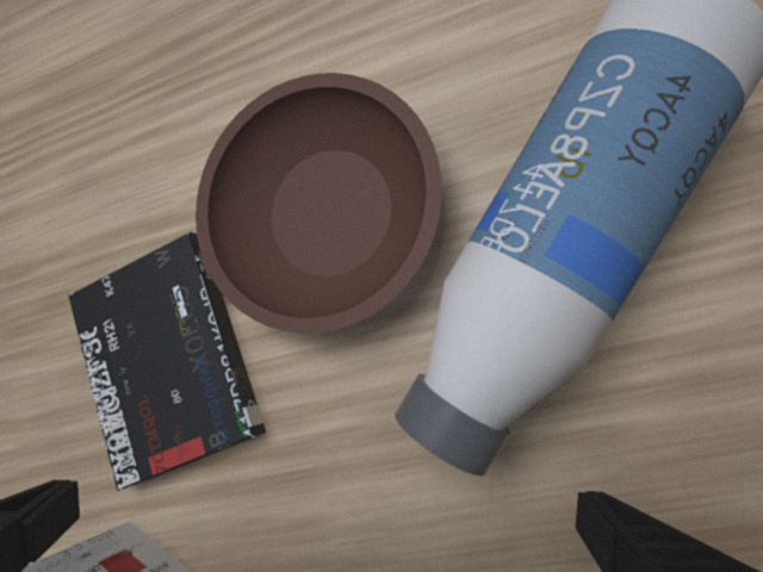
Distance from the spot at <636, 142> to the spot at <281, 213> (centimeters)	12 cm
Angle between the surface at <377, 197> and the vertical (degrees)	90°
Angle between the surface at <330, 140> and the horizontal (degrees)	33°
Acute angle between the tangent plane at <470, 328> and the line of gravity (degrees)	62°
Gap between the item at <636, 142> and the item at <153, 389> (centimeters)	6 cm
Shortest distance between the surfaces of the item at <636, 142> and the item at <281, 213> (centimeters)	1 cm
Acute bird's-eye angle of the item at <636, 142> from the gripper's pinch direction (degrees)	60°
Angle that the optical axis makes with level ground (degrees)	72°
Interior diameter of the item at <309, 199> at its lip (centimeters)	8 cm
